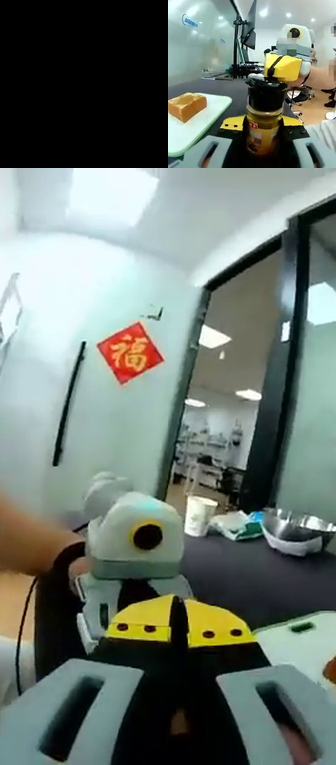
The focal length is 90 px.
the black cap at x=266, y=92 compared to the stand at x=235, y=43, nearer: black cap
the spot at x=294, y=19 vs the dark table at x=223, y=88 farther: spot at x=294, y=19
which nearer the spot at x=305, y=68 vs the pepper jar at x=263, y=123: pepper jar at x=263, y=123
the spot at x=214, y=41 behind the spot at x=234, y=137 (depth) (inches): 40
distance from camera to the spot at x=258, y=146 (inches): 3
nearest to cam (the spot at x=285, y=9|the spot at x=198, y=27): spot at x=198, y=27
